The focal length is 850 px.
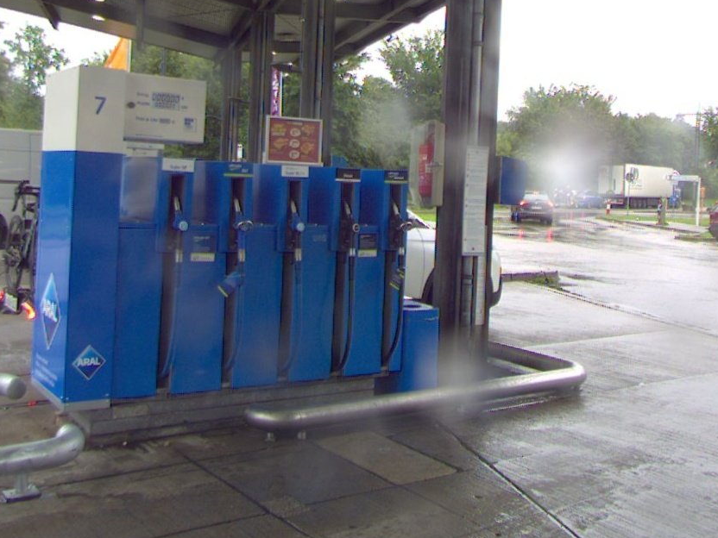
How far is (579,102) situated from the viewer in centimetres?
7476

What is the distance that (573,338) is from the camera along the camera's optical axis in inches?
326

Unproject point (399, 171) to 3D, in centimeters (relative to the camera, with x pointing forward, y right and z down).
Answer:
(584, 28, -65)

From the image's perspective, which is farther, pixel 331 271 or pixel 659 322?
pixel 659 322

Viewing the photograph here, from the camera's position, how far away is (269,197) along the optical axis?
523cm

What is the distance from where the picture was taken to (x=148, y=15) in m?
21.6

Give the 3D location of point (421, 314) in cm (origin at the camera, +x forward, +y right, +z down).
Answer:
(604, 43, 30)

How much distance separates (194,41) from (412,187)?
68.5 feet

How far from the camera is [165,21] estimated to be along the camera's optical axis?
2187 cm

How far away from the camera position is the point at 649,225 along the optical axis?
38334 millimetres

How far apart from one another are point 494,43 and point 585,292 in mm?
5897

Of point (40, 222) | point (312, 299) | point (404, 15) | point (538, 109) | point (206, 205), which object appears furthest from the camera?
point (538, 109)

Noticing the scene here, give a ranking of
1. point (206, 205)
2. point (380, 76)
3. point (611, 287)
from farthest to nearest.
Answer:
point (380, 76), point (611, 287), point (206, 205)

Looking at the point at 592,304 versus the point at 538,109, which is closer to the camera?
the point at 592,304

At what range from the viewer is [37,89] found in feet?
15.5

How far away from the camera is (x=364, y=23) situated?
2273cm

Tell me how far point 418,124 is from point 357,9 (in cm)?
1325

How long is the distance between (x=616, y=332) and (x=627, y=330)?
19 centimetres

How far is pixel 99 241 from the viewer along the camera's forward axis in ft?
15.2

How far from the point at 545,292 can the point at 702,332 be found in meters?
2.99

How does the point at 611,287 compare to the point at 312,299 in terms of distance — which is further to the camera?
the point at 611,287

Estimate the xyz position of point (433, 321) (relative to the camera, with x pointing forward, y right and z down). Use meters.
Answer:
(6.55, 0.56, 0.37)

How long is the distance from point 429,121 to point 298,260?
1604 mm
